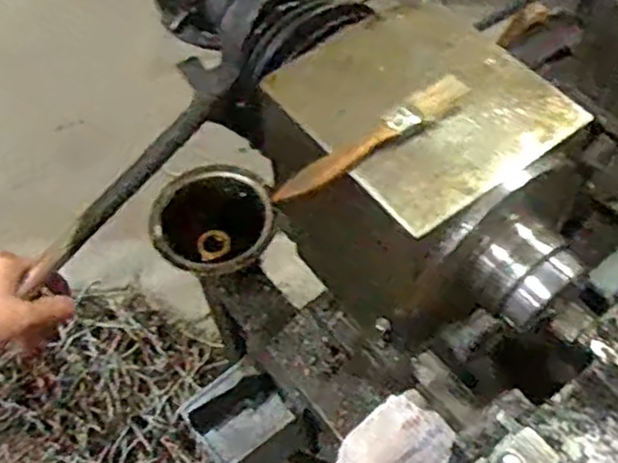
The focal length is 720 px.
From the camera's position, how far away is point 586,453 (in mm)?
462

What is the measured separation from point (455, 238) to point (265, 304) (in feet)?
1.144

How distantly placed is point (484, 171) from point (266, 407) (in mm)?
389

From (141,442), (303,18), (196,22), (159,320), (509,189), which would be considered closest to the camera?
(509,189)

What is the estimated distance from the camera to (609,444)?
46.5 centimetres

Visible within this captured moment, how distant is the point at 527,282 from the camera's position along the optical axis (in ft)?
1.572

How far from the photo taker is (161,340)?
146.1 centimetres

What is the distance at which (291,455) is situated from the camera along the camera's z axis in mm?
1364

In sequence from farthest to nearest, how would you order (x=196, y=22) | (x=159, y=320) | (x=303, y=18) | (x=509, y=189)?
(x=159, y=320) → (x=196, y=22) → (x=303, y=18) → (x=509, y=189)

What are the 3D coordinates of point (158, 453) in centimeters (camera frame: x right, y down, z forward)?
(-29.1, 42.7, 137.4)

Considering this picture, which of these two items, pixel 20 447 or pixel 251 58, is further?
pixel 20 447

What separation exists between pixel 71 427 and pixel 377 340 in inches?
39.30

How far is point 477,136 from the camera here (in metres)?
0.484

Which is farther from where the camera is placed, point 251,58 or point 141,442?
point 141,442

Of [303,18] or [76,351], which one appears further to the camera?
[76,351]

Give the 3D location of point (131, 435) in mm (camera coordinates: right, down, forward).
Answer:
(-344, 394, 1381)

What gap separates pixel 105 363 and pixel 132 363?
0.167 ft

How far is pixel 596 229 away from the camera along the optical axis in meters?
0.792

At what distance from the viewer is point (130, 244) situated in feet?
5.239

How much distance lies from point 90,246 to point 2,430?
0.413m

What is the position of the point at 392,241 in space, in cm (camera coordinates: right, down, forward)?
(7.2, 0.9, 61.9)

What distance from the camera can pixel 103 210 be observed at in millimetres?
582

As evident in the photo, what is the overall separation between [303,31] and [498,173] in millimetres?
207
